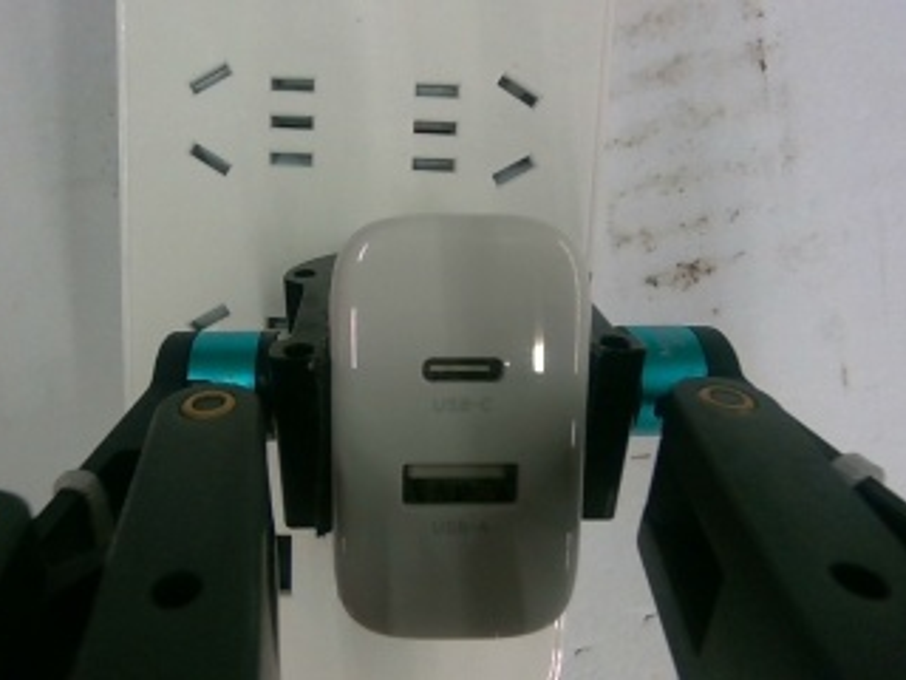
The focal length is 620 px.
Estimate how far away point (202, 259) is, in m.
0.111
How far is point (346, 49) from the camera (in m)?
0.106
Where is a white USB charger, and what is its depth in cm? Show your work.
Location: (460, 426)
Edge pixels: (460, 216), (460, 638)
Size in the image = 638 - 216 = 422 px
Physical size ≈ 5.5 cm
Depth = focal length * physical size / size in the image = 620 * 5.5 / 422 = 8.1 cm
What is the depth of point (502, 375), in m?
0.078
